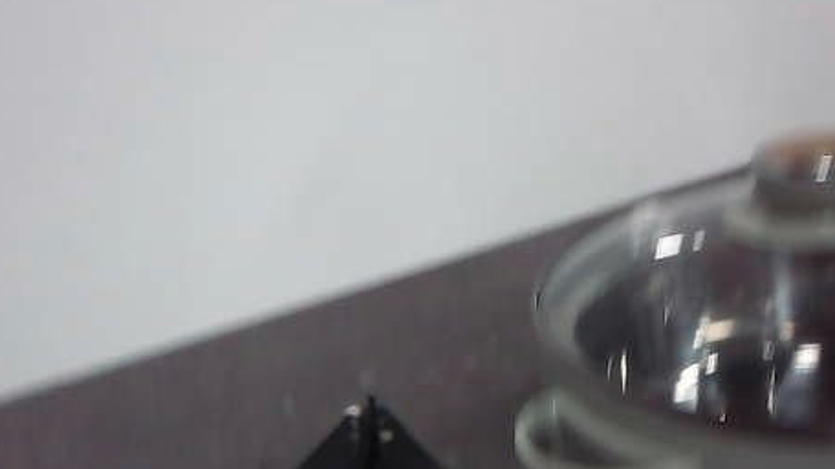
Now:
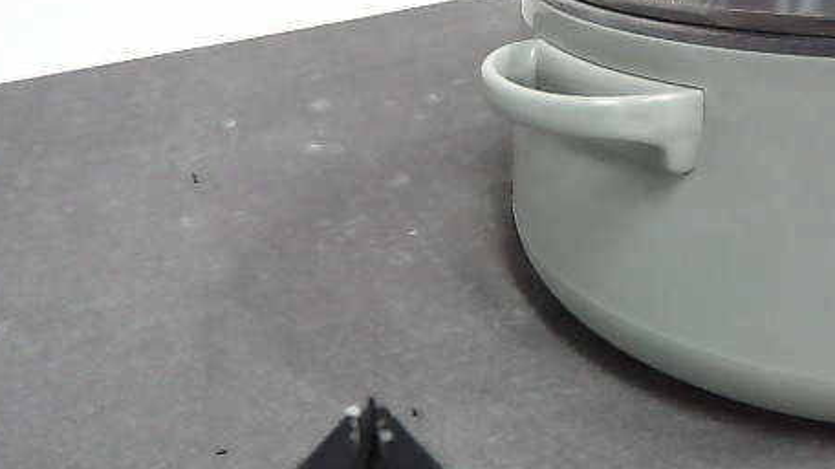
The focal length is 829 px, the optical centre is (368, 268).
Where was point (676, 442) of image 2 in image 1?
out of view
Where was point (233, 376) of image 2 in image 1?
out of view
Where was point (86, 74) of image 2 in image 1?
[153, 358]
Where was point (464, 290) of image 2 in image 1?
out of view
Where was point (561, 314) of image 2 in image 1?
out of view
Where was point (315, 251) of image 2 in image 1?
out of view
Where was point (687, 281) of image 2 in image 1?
out of view
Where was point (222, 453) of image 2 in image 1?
out of view
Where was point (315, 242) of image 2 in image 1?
out of view
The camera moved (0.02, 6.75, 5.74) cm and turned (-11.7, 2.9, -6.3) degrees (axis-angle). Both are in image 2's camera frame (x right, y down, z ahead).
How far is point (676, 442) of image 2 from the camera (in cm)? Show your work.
Match in image 1: out of view, so can't triangulate
Estimated depth: about 28.4 cm
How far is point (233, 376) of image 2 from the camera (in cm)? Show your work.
Match in image 1: out of view, so can't triangulate
Estimated depth: about 34.5 cm
